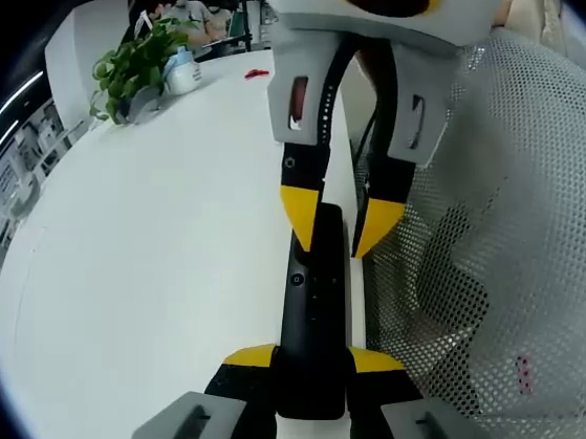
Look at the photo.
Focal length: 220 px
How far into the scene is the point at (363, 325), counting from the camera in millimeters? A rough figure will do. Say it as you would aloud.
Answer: one hundred twenty-six millimetres
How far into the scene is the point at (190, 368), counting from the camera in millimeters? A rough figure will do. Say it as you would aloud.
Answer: one hundred twelve millimetres
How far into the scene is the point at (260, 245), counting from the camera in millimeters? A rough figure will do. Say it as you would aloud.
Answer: one hundred seventy-two millimetres
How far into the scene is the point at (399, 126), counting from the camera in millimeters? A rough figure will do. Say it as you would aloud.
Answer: eighty-nine millimetres
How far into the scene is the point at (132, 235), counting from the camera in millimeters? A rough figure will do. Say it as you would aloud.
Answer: one hundred ninety-two millimetres
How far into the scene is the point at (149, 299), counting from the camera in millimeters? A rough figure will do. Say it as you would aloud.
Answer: one hundred forty-six millimetres
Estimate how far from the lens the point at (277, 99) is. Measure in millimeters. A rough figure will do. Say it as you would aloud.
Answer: ninety-four millimetres
